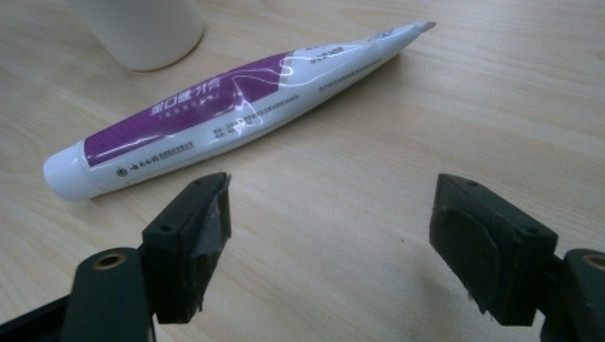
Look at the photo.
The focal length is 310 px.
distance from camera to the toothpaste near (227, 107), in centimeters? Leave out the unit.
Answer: 15.5
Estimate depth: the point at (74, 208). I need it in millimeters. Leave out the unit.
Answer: 169
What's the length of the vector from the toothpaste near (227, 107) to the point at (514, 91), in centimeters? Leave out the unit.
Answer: 14.2
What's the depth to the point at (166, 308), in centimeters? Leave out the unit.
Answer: 6.9
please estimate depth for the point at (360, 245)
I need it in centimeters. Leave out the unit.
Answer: 12.7
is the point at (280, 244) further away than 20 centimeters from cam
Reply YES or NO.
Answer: NO
